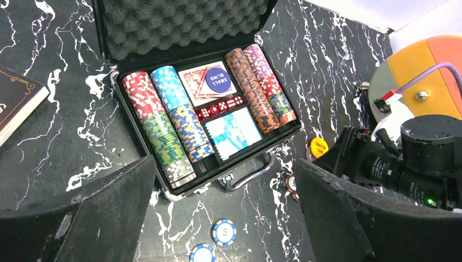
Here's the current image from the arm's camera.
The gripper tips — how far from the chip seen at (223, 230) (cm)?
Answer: About 26.0 centimetres.
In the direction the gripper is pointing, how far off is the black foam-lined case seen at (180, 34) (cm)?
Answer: About 27.0 centimetres.
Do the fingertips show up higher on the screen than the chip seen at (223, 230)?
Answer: Yes.
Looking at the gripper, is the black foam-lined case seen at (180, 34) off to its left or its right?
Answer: Left.
